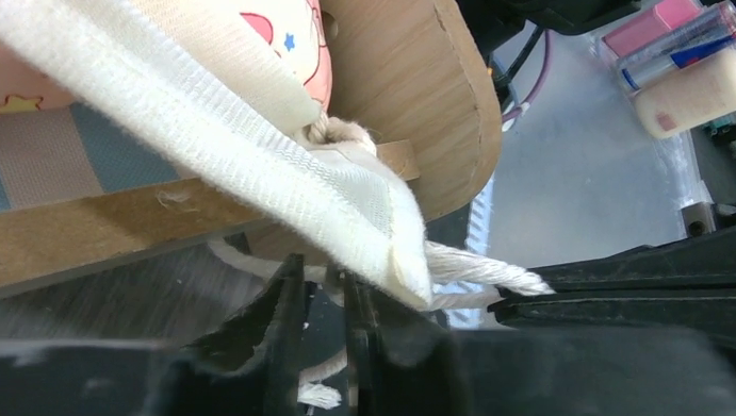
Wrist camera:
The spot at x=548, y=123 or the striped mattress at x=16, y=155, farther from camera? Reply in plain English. Between the striped mattress at x=16, y=155 and the spot at x=548, y=123, the one that lies farther from the camera is the spot at x=548, y=123.
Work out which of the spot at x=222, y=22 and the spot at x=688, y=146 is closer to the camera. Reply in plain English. Looking at the spot at x=222, y=22 and the spot at x=688, y=146, what sits nearer the lens is the spot at x=222, y=22.
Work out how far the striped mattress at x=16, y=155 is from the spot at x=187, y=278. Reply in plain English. Taking depth into account, the striped mattress at x=16, y=155 and the spot at x=187, y=278 are 0.115m apart.
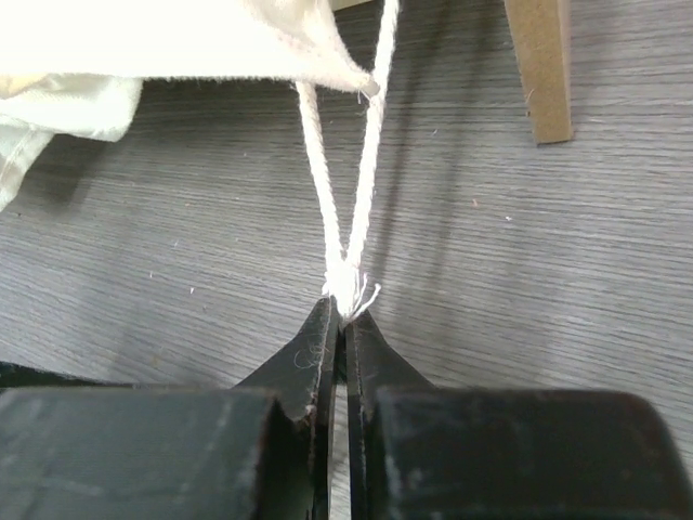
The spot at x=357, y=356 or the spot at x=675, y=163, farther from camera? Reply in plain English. Between the spot at x=675, y=163 and the spot at x=357, y=356, the one that lies farther from the camera is the spot at x=675, y=163.
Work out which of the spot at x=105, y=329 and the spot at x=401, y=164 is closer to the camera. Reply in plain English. Looking at the spot at x=105, y=329 and the spot at x=401, y=164, what sits nearer the lens is the spot at x=401, y=164.
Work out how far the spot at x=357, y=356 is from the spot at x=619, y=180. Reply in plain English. Taking depth into account, the spot at x=357, y=356 and the spot at x=619, y=180 are 0.128m apart.
